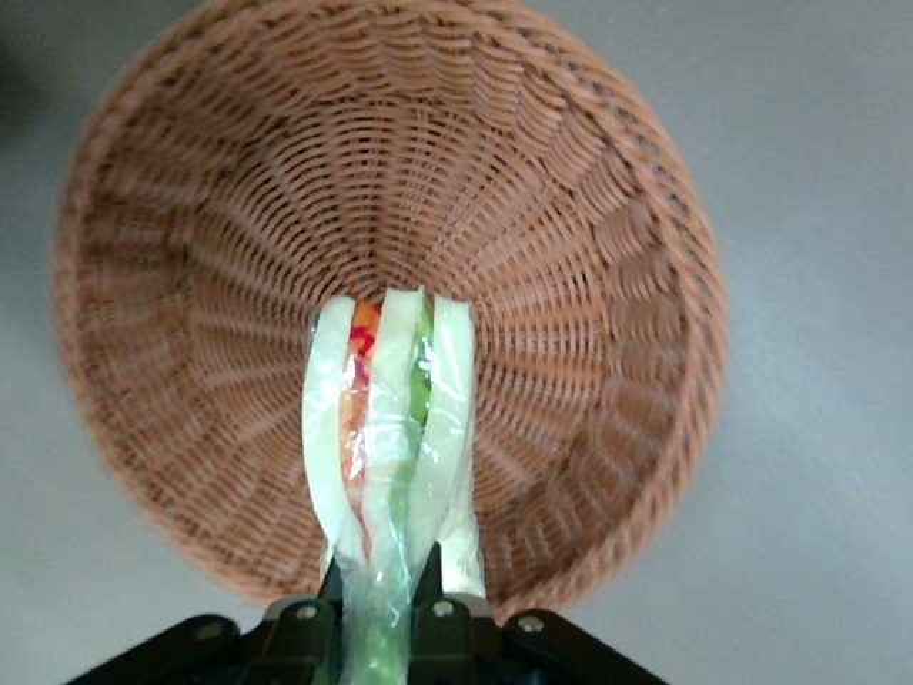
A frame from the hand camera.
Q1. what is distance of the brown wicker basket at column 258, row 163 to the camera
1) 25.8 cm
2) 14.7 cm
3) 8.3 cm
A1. 1

